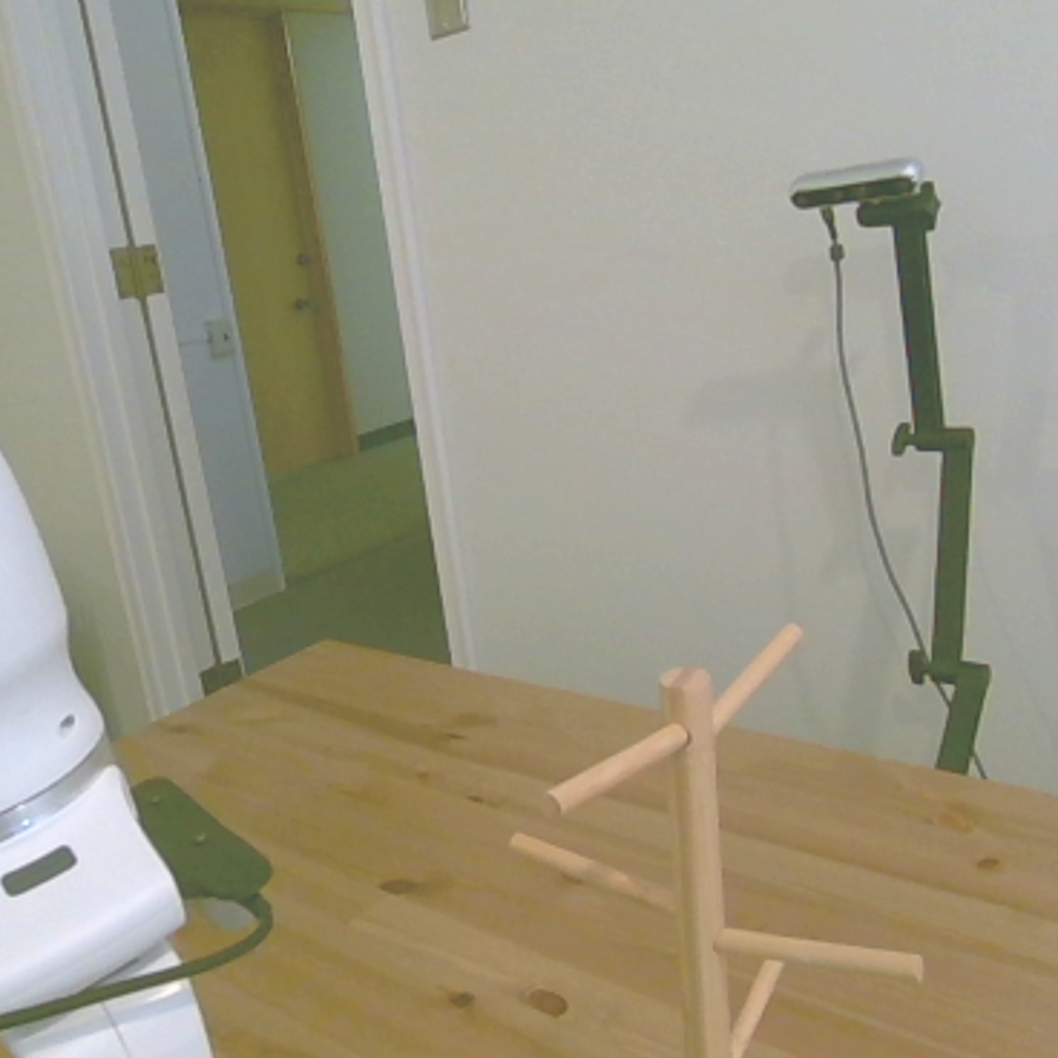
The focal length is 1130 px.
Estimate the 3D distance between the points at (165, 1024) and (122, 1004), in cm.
1.4
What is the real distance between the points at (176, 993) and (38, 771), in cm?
8.2
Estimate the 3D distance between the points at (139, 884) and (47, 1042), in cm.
4.8
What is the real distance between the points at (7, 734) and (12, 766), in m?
0.010
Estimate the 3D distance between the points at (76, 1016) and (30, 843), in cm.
5.5
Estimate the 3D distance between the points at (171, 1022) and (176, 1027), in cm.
0.3
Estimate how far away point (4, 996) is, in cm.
31.7
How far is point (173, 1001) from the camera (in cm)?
34.2
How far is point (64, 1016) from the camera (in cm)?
33.0
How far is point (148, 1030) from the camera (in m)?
0.336
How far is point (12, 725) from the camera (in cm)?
35.6
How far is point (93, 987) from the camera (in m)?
0.337
